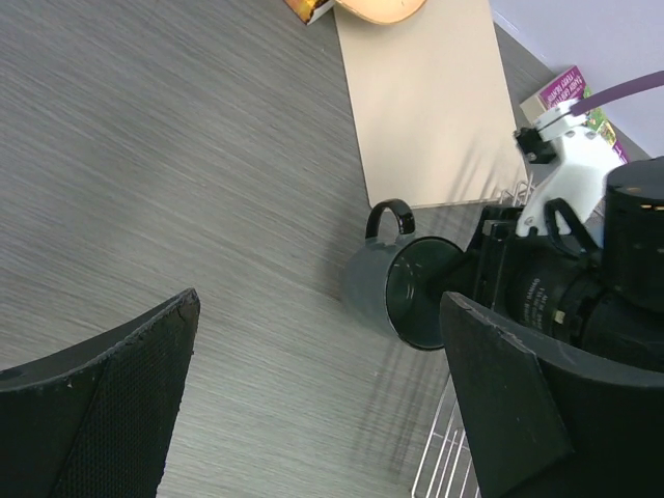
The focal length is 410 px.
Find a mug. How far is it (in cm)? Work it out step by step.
Pixel: (390, 291)
Opposite edges: (383, 330), (426, 236)
Apparent size = √((426 − 383)² + (330 − 236)²) = 103 px
Physical size ≈ 8.2 cm
Depth = focal length × physical size ÷ apparent size = 410 × 8.2 ÷ 103 = 32.6 cm
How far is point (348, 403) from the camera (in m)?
0.399
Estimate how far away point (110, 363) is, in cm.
8.8
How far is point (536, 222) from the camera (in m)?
0.258
